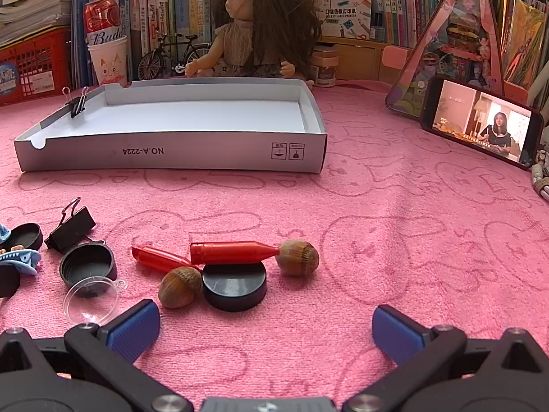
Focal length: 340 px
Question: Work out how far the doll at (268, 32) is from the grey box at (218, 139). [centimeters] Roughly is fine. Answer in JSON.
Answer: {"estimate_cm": 30}

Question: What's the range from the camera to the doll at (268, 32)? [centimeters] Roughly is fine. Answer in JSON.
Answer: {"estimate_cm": 45}

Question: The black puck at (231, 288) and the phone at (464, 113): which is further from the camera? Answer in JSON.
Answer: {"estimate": "phone"}

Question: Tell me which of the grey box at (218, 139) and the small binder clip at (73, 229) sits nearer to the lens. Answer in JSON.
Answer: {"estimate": "small binder clip"}

